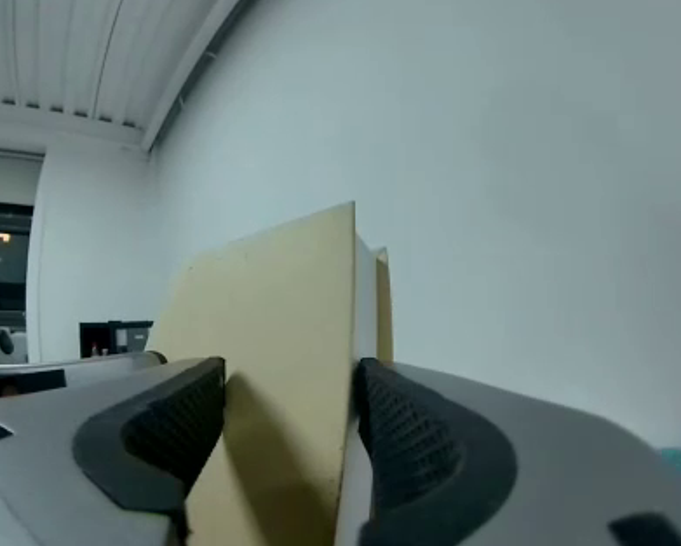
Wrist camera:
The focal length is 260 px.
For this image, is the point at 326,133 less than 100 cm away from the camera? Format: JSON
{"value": true}

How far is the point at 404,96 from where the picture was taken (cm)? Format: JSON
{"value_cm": 57.0}

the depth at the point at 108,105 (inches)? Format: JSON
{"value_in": 55.9}

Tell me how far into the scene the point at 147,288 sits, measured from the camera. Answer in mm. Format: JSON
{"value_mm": 1876}

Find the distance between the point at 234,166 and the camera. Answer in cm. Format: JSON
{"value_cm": 107.0}

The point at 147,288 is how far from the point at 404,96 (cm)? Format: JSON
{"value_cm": 232.2}

